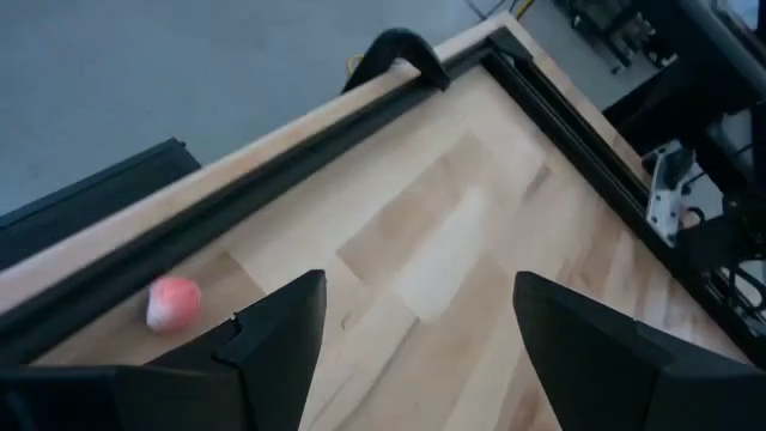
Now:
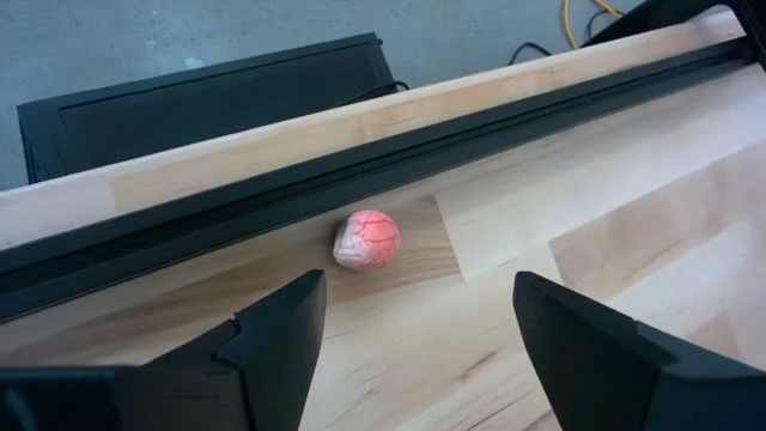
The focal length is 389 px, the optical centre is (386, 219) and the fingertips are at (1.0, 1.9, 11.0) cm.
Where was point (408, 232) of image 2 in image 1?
[213, 285]
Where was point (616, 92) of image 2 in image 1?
[344, 134]
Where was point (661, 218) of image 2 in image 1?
[415, 204]
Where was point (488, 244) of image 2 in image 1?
[285, 270]
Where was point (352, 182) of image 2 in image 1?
[144, 262]
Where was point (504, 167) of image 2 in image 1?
[279, 210]
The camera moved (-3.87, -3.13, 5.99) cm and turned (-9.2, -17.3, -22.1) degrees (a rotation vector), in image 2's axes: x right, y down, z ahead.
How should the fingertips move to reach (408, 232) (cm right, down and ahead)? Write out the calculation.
Same point in image 1: (213, 285)
Lens distortion: small
With the camera's turn undone = (213, 285) rotated by (9.2, 17.3, 22.1) degrees = (339, 178)
Disparity in x = 339 - 408 = -69 px
Pixels from centre = 339 - 386 = -47 px
Depth = (focal length · move right - pixels from centre · move ahead) / disparity = (389 · (-3.87) - (-47) · 5.99) / (-69) = (-1505.43 - (-281.53)) / (-69) = -1223.9 / (-69) = 17.7 cm
Right of the camera = (x - centre x) · depth / focal length = (408 - 386) · 17.7 / 389 = 1.0 cm
Down from the camera = (y - centre y) · depth / focal length = (232 - 219) · 17.7 / 389 = 0.6 cm
Offset = (right, down, depth) - fingertips = (1.0, 0.6, 17.7) - (1.0, 1.9, 11.0) = (0.0, -1.3, 6.7) cm
Between the fingers? no
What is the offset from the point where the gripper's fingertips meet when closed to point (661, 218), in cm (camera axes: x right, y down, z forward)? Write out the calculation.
Same point in image 1: (415, 204)
Lens distortion: small
With the camera's turn undone = (415, 204) rotated by (9.2, 17.3, 22.1) degrees = (555, 175)
Disparity in x = 555 - 661 = -106 px
Pixels from centre = 555 - 386 = 169 px
Depth = (focal length · move right - pixels from centre · move ahead) / disparity = (389 · (-3.87) - 169 · 5.99) / (-106) = (-1505.43 - 1012.31) / (-106) = -2517.74 / (-106) = 23.8 cm
Right of the camera ≈ 17.0 cm
Down from the camera ≈ -0.1 cm
Offset = (right, down, depth) - fingertips = (17.0, -0.1, 23.8) - (1.0, 1.9, 11.0) = (16.0, -2.0, 12.8) cm
Between the fingers? no
